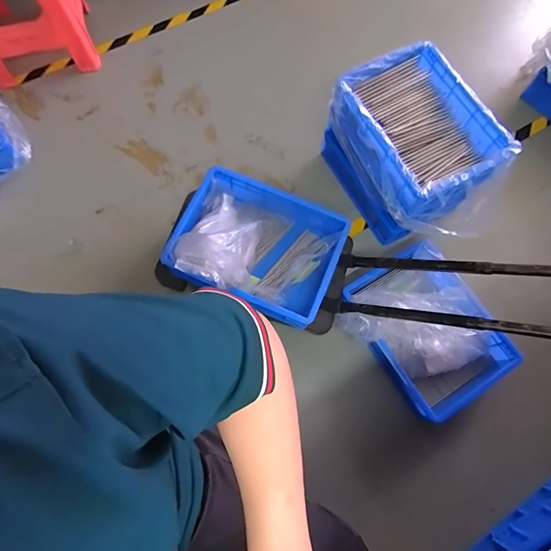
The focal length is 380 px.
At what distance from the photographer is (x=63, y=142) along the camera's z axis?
4.024 ft

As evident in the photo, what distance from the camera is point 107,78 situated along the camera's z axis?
1340 millimetres

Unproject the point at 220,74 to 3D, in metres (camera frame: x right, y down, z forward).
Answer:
(-0.219, -0.803, 1.517)

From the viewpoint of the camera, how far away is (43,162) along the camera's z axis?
1.196 meters

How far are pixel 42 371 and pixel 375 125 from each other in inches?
37.11

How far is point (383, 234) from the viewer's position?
112.4cm

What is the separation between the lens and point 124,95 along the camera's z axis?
1.334 metres

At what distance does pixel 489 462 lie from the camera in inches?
40.11

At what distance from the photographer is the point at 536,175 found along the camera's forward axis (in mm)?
1135

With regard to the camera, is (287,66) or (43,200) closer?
(43,200)

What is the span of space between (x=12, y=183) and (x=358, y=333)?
110.8cm

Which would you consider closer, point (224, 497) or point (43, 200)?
point (224, 497)

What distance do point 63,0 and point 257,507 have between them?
143.2cm

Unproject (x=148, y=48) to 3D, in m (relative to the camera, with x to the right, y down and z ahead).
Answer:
(-0.472, -0.841, 1.406)

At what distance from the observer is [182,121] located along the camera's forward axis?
1.292 metres

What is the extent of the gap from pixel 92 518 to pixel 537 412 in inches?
48.67

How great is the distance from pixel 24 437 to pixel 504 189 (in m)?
1.224

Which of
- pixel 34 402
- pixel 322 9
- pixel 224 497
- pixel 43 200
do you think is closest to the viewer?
pixel 34 402

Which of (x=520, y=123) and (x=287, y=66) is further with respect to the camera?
(x=287, y=66)

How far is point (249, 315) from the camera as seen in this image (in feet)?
1.007

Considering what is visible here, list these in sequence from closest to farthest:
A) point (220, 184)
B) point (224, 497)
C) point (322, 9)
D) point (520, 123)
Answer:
point (224, 497), point (220, 184), point (520, 123), point (322, 9)

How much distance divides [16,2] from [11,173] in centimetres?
60.6

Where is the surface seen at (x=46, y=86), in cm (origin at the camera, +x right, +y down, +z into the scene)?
(-77.1, -63.6, 127.6)
